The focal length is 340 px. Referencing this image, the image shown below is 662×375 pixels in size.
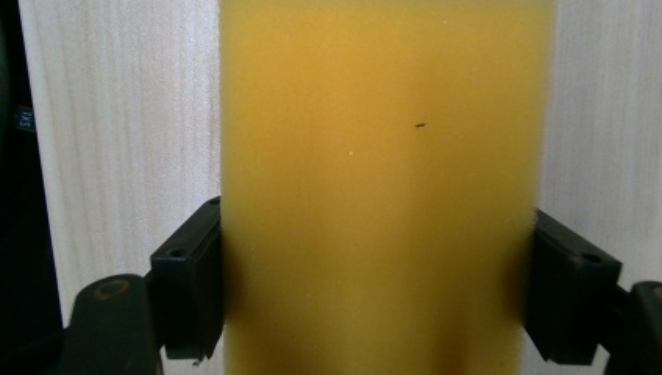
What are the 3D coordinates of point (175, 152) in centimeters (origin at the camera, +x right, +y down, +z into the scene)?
(-4.9, -1.1, 10.7)

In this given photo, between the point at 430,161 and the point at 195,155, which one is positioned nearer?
the point at 430,161

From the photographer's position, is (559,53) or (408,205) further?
(559,53)

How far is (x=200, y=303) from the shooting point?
68 mm

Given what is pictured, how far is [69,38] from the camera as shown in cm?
10.3

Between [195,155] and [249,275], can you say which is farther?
[195,155]

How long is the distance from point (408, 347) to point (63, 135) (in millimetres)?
118

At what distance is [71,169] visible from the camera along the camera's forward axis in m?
0.108

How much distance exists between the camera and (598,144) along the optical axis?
105mm

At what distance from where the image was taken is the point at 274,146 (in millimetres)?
63

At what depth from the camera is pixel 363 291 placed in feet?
0.216

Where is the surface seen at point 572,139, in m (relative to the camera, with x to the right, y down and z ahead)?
(0.075, -0.015, 0.105)

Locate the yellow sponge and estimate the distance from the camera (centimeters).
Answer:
(378, 188), 6.2 centimeters

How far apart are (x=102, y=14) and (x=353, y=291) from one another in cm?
11.0

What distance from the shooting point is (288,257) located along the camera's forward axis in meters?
0.066

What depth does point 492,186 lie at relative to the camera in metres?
0.064
